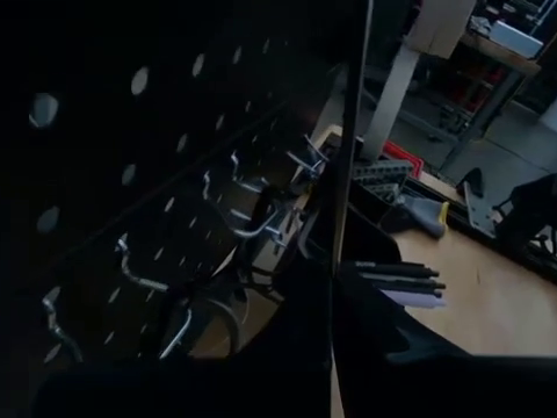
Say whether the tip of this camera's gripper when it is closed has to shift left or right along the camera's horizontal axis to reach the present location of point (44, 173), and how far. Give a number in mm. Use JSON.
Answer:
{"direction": "left", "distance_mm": 73}

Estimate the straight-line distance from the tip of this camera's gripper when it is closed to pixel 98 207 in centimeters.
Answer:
7.7

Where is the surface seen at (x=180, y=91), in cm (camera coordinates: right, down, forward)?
(-3.5, -4.2, 13.6)

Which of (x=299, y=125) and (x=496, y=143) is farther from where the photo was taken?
(x=496, y=143)

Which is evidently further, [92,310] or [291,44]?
[291,44]

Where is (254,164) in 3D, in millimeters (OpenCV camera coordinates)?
(-17, -33, 279)

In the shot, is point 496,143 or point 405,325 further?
point 496,143

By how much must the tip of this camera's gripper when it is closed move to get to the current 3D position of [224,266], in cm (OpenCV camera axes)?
(-6.1, 3.1, 22.6)

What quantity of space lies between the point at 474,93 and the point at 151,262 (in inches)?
142.40

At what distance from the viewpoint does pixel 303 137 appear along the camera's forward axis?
408 millimetres

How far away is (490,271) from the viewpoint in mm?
594

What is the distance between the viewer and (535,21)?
317.3 centimetres

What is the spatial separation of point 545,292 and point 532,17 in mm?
3453

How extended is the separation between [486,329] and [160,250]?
45.9 cm

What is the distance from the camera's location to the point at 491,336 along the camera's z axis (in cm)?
47.1

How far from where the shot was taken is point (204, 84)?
15.0 centimetres

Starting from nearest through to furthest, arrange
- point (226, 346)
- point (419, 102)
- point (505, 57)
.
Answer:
point (226, 346) < point (505, 57) < point (419, 102)

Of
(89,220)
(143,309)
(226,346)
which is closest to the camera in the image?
(89,220)

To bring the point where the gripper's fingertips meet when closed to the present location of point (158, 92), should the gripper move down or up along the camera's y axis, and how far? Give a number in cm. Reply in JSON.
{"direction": "up", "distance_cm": 5.8}

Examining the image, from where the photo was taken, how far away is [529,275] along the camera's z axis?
0.628m

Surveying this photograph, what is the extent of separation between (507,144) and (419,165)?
13.476 feet

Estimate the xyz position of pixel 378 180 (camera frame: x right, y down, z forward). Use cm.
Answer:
(10.1, -2.9, 37.6)

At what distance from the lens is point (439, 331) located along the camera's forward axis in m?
0.444

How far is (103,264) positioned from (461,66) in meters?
3.637

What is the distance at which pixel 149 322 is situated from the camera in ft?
0.748

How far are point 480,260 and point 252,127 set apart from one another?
1.753ft

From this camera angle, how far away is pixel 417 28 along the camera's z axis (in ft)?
0.992
